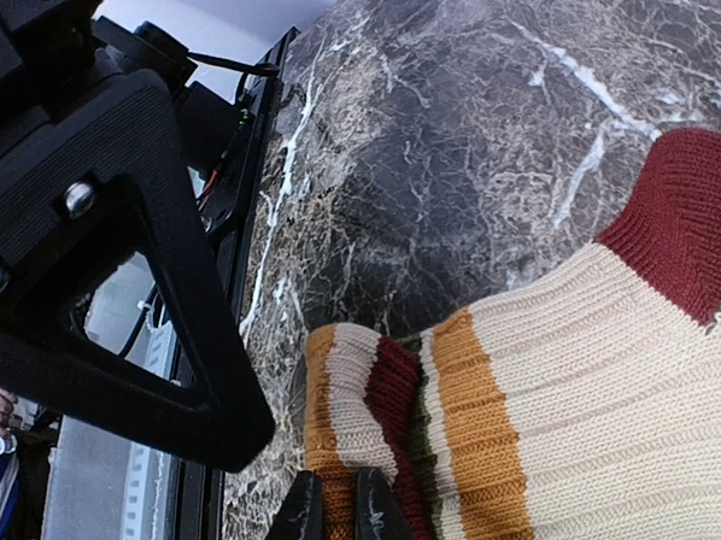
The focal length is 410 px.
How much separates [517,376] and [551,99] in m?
0.09

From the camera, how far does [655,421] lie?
0.07 metres

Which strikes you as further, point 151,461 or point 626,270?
point 151,461

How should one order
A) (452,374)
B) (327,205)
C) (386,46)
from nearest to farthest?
(452,374)
(327,205)
(386,46)

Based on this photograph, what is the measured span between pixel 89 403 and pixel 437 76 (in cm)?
18.3

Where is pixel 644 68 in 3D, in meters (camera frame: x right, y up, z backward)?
(0.091, 0.064, -0.100)

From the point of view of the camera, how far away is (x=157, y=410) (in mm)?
71

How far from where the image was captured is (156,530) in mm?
172

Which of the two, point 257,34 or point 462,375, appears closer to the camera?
point 462,375

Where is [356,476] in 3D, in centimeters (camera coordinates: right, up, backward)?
(-0.1, -4.5, -8.3)

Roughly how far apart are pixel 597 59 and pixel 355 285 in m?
0.12

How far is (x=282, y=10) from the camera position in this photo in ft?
1.36

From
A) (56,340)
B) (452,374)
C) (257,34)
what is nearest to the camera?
(56,340)

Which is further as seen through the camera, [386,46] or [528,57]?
[386,46]

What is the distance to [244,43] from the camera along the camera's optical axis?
448 millimetres

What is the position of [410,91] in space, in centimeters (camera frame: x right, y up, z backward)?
(2.5, 8.6, -18.7)

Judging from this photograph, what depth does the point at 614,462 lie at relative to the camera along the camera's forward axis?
6.8 centimetres

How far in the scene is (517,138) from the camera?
12.8cm

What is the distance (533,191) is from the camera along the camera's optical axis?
11.5 cm

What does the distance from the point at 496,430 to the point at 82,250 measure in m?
0.10

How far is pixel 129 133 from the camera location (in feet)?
0.20

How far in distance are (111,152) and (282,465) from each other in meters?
0.12

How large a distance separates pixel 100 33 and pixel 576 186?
11.29 inches
